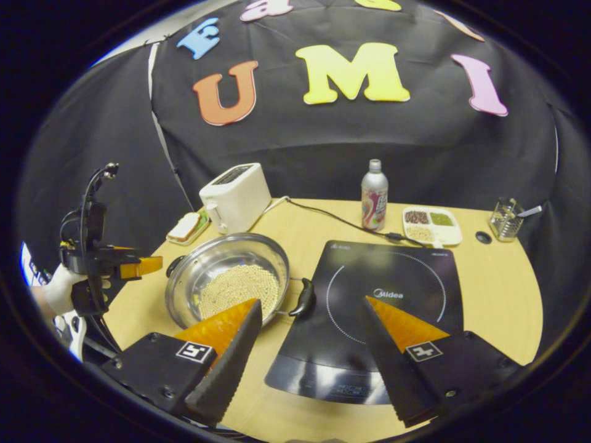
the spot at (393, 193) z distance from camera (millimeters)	650
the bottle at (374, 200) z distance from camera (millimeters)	431
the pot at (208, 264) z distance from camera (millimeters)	412
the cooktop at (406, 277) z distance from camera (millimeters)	291
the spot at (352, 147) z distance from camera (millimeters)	607
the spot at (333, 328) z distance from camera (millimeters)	252
